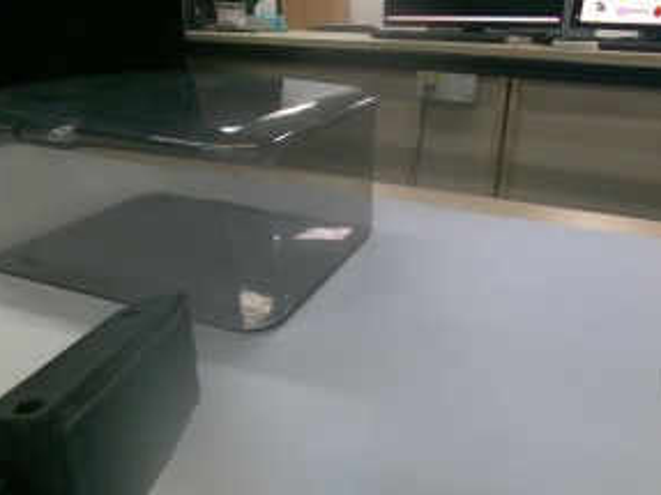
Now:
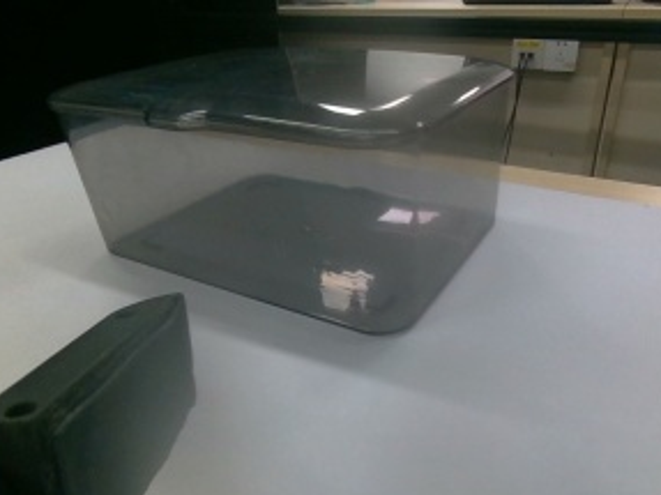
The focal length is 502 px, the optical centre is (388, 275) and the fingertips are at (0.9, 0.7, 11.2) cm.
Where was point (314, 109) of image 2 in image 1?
[179, 125]
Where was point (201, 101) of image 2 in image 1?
[71, 118]
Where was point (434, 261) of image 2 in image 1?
[305, 266]
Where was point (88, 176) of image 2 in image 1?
out of view
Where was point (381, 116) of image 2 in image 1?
[242, 132]
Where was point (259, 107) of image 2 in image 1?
[127, 123]
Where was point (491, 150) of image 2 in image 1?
[362, 168]
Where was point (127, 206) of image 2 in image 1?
[4, 222]
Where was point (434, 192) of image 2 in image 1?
[301, 204]
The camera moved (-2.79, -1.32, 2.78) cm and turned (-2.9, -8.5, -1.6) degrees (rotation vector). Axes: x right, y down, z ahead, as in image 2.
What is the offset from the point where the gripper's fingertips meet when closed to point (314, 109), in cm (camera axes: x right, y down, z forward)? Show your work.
Match in image 1: (179, 125)
Lens distortion: small
Without the rotation = (179, 125) rotated by (2.9, 8.5, 1.6) degrees = (264, 100)
Disparity in x = 264 − 314 = -50 px
Pixels from centre = 264 − 388 = -124 px
Depth = (focal length × move right − pixels from centre × move ahead) / disparity = (502 × (-2.79) − (-124) × 2.78) / (-50) = (-1400.58 − (-344.72)) / (-50) = -1055.86 / (-50) = 21.1 cm
Right of the camera = (x − centre x) × depth / focal length = (314 − 388) × 21.1 / 502 = -3.1 cm
Down from the camera = (y − centre y) × depth / focal length = (109 − 275) × 21.1 / 502 = -7.0 cm
Offset = (right, down, depth) − fingertips = (-3.1, -7.0, 21.1) − (0.9, 0.7, 11.2) = (-4.0, -7.7, 9.9) cm
Between the fingers? no
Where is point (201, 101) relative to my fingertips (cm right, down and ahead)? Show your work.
Match in image 1: (71, 118)
Lens distortion: small
Without the rotation = (71, 118) rotated by (2.9, 8.5, 1.6) degrees = (167, 96)
Disparity in x = 167 − 201 = -34 px
Pixels from centre = 167 − 388 = -221 px
Depth = (focal length × move right − pixels from centre × move ahead) / disparity = (502 × (-2.79) − (-221) × 2.78) / (-34) = (-1400.58 − (-614.38)) / (-34) = -786.2 / (-34) = 23.1 cm
Right of the camera = (x − centre x) × depth / focal length = (201 − 388) × 23.1 / 502 = -8.6 cm
Down from the camera = (y − centre y) × depth / focal length = (101 − 275) × 23.1 / 502 = -8.0 cm
Offset = (right, down, depth) − fingertips = (-8.6, -8.0, 23.1) − (0.9, 0.7, 11.2) = (-9.5, -8.7, 11.9) cm
Between the fingers? no
